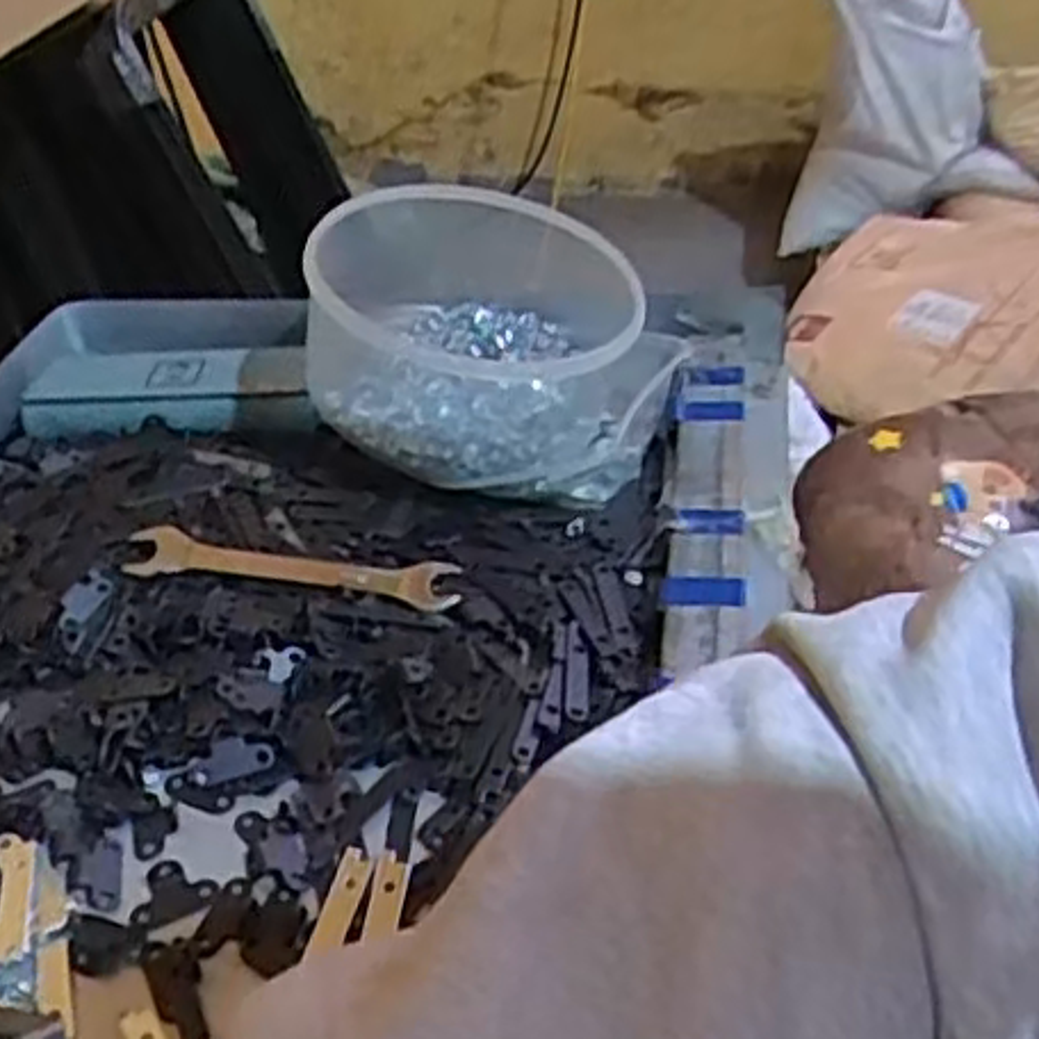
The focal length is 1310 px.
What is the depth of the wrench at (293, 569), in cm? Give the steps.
Edge pixels: (131, 562), (460, 601)
Actual size across the view ≈ 13.9 cm
Size in pixels = √((460 - 131)² + (601 - 562)²) = 331 px
Distance from the camera = focal length × actual size / size in pixels = 1310 × 13.9 / 331 = 55.0 cm
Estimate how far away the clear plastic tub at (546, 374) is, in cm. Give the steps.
Edge pixels: (305, 347), (687, 347)
Actual size across the view ≈ 18.0 cm
Size in pixels = 687 - 305 = 382 px
Distance from the camera = focal length × actual size / size in pixels = 1310 × 18.0 / 382 = 61.7 cm
